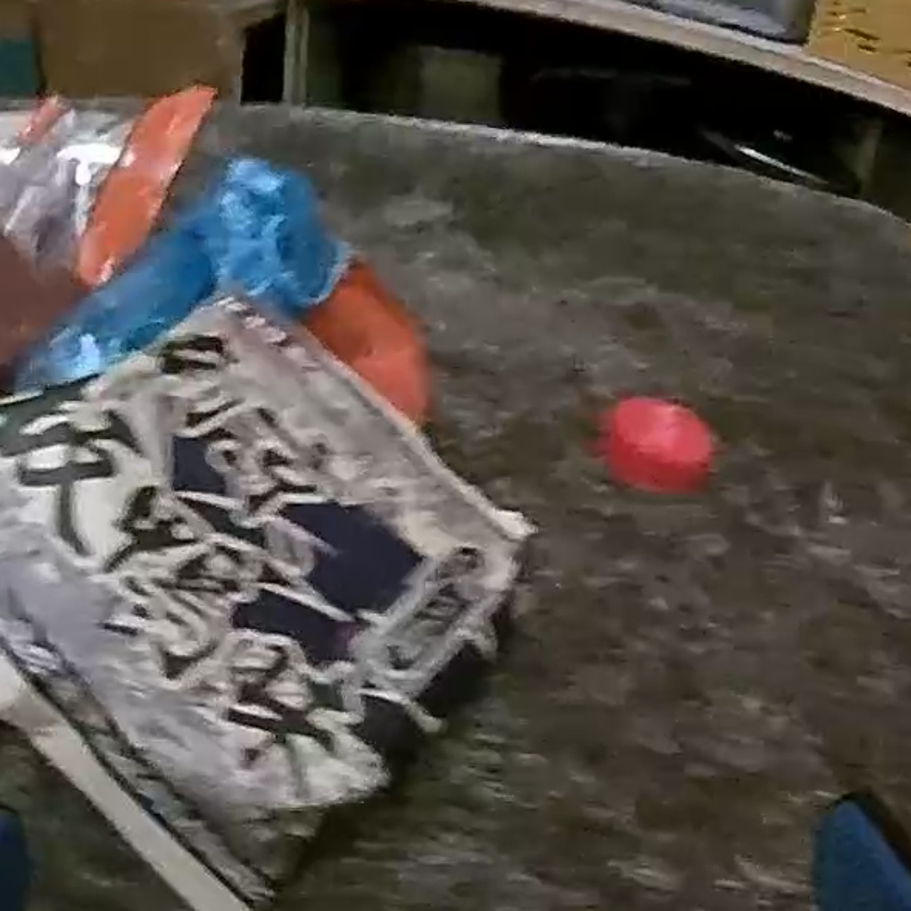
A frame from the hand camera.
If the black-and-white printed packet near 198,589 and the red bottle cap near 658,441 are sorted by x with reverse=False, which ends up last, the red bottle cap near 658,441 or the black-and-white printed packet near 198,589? the red bottle cap
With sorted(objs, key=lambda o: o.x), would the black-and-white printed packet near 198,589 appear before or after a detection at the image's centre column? before
